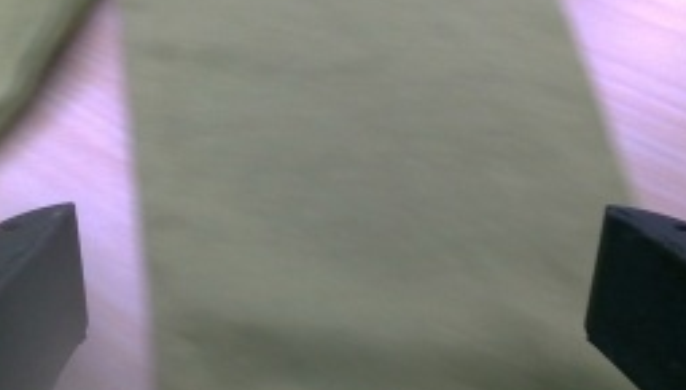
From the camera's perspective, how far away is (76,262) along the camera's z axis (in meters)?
0.089

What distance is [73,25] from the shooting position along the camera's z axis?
0.508 feet

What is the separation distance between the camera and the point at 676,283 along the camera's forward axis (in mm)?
81

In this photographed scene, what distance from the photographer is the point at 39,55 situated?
0.147 metres

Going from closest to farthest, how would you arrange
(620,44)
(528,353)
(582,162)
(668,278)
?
(668,278), (528,353), (582,162), (620,44)

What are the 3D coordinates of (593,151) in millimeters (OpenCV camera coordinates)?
(61, -11, 150)

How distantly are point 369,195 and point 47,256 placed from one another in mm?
76

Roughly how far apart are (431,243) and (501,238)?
16mm

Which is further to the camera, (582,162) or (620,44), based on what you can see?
(620,44)

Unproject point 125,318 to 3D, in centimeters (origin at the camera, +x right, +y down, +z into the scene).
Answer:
(-4.6, 2.6, 11.8)

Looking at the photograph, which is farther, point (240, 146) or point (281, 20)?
point (281, 20)

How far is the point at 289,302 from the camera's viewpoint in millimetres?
123

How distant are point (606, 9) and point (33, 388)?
0.568 ft

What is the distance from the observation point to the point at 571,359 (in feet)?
0.403

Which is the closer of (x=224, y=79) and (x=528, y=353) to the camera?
(x=528, y=353)

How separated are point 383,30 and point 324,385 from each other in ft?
0.318

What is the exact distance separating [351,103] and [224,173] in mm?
37

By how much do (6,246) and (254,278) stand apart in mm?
58

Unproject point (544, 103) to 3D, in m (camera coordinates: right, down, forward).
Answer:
(0.051, -0.023, 0.156)

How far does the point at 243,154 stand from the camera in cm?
14.0

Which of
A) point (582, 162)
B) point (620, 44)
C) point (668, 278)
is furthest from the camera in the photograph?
point (620, 44)

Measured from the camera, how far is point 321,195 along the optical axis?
136 millimetres

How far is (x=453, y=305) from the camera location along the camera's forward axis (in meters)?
0.126
